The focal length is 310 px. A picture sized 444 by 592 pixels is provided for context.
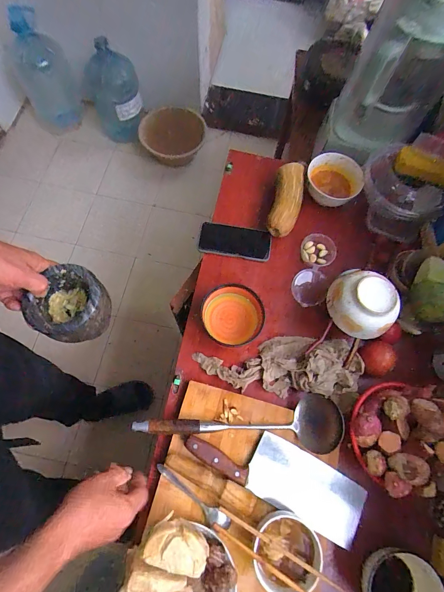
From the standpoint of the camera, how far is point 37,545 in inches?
12.12

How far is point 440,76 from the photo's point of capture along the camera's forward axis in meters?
0.717

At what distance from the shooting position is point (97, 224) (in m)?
1.830

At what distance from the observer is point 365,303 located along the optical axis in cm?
53.1

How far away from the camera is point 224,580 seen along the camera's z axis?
45.5cm

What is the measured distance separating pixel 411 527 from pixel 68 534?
60.9cm

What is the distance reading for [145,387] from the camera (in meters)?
1.317

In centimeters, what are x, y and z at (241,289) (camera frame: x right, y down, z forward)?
(3.9, -1.3, 61.5)

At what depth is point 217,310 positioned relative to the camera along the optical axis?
0.640 m

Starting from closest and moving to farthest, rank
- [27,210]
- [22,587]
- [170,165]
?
1. [22,587]
2. [170,165]
3. [27,210]

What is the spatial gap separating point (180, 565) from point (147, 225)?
4.972 ft

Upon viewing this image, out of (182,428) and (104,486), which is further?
(182,428)

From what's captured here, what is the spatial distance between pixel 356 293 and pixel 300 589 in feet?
1.522

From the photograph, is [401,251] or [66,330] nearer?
[66,330]

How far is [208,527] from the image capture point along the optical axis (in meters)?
0.509

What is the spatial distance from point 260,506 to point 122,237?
5.068 ft

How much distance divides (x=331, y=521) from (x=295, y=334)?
0.336 meters

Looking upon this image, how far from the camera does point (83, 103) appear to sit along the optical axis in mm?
1571

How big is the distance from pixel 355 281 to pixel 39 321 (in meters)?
0.509

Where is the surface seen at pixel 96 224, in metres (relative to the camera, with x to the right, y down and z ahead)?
(-0.748, -0.428, 1.833)

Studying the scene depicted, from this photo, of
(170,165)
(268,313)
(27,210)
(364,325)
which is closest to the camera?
(364,325)

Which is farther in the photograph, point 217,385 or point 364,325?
point 217,385

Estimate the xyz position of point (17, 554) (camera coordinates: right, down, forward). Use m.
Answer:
(-0.199, 0.252, 0.299)
